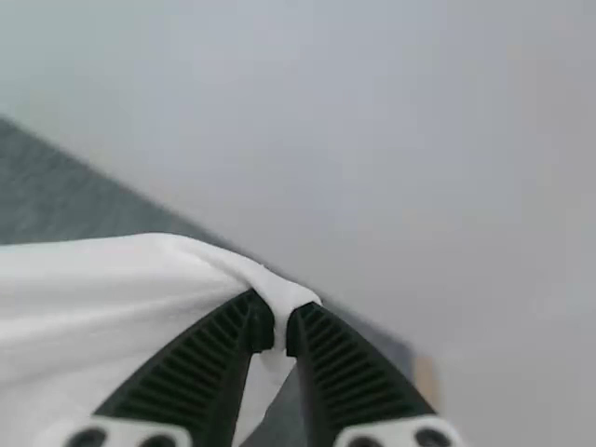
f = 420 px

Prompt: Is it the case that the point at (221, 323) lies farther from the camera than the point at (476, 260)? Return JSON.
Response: {"answer": false}

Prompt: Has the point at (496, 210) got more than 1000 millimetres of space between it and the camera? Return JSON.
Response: {"answer": false}

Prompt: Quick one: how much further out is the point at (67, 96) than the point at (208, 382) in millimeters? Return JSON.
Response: {"answer_mm": 358}

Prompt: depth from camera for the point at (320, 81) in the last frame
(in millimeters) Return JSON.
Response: {"answer_mm": 383}

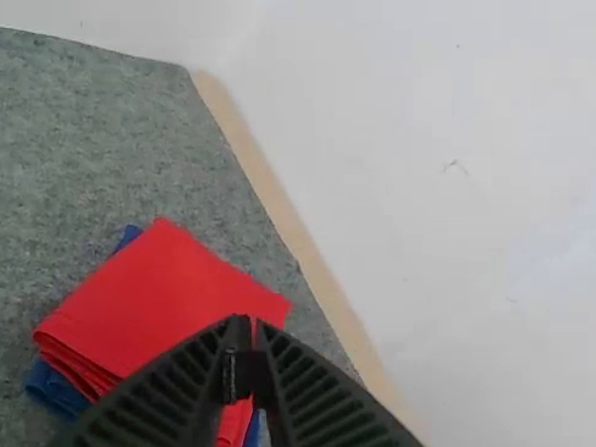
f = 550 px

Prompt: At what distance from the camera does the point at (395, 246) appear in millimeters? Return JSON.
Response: {"answer_mm": 581}

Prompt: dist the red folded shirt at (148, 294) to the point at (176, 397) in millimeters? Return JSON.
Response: {"answer_mm": 306}

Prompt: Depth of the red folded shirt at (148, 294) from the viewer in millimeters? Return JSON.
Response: {"answer_mm": 392}

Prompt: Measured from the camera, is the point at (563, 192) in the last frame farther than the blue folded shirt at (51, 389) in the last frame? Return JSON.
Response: {"answer": true}

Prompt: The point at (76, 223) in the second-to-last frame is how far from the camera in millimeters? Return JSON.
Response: {"answer_mm": 435}

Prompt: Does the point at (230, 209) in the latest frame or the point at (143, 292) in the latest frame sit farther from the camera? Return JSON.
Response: {"answer": "point at (230, 209) in the latest frame"}

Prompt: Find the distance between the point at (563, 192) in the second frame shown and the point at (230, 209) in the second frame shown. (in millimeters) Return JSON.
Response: {"answer_mm": 311}

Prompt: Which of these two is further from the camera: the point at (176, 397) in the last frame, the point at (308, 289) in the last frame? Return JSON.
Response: {"answer": "point at (308, 289) in the last frame"}

